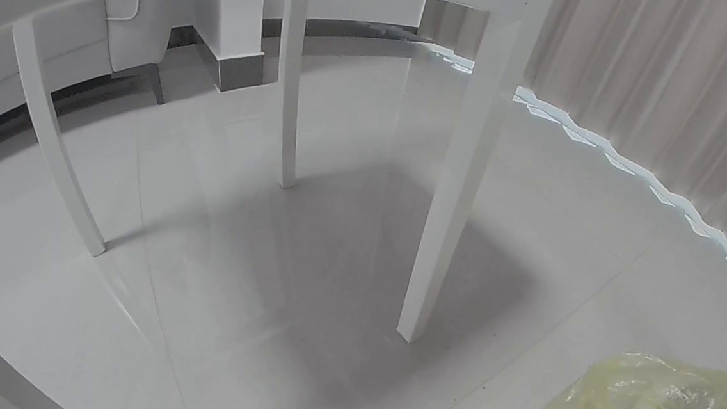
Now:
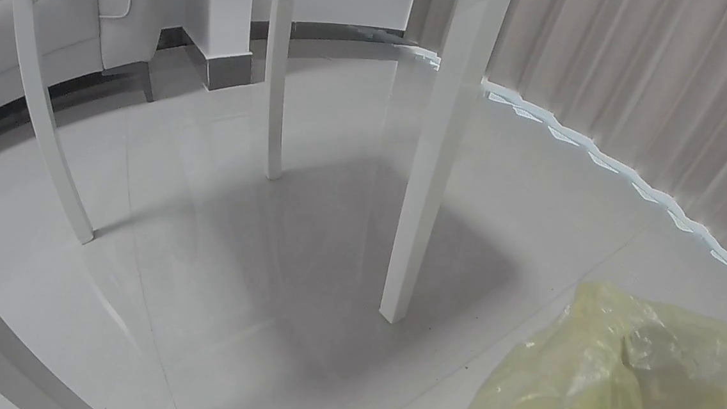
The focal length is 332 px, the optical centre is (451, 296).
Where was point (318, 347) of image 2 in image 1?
[336, 367]
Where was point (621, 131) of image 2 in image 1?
[639, 133]
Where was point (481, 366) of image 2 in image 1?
[500, 385]
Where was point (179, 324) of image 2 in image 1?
[195, 341]
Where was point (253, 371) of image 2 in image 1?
[271, 392]
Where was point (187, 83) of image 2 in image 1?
[198, 84]
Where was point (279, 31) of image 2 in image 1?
[293, 30]
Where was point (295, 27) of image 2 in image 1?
[309, 24]
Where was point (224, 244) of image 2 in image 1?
[239, 257]
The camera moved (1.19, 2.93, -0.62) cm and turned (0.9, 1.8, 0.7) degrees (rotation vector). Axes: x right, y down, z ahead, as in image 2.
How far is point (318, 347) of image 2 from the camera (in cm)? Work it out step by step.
In image 1: (336, 367)
Lens distortion: small
With the camera's turn undone = (336, 367) rotated by (-0.9, -1.8, -0.7) degrees = (325, 375)
Parallax in y = 375 - 347 = 28 px
Pixels from centre = 375 - 296 = 79 px
Depth = (focal length · move down - pixels from centre · move ahead) / parallax = (332 · 2.93 - 79 · (-0.62)) / 28 = (972.76 - (-48.98)) / 28 = 1021.74 / 28 = 36.5 cm
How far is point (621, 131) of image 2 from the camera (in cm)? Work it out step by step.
In image 1: (639, 133)
Lens distortion: too large to triangulate
Depth by eye ≈ 115.5 cm
